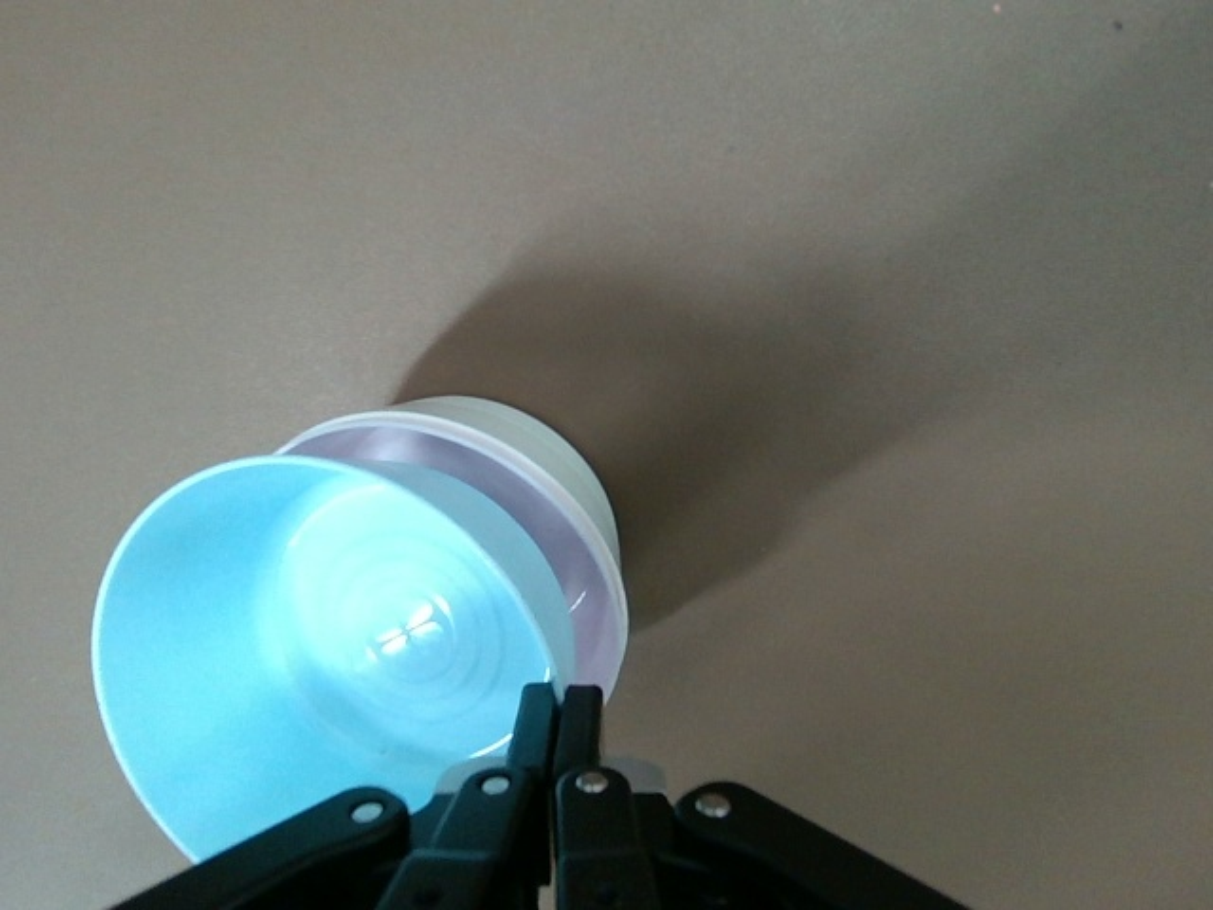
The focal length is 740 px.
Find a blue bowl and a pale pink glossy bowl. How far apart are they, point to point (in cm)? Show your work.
Blue bowl: pixel (330, 645), depth ≈ 20.0 cm
Pale pink glossy bowl: pixel (579, 571), depth ≈ 19.3 cm
Offset in the image plane ≈ 7.2 cm
Depth offset = 20.0 − 19.3 = 0.7 cm
Straight-line distance = √(offset in the image plane² + depth offset²) = √(7.2² + 0.7²) = 7.2 cm
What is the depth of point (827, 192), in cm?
19.6
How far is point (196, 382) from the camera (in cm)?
25.6
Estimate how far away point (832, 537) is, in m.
0.234
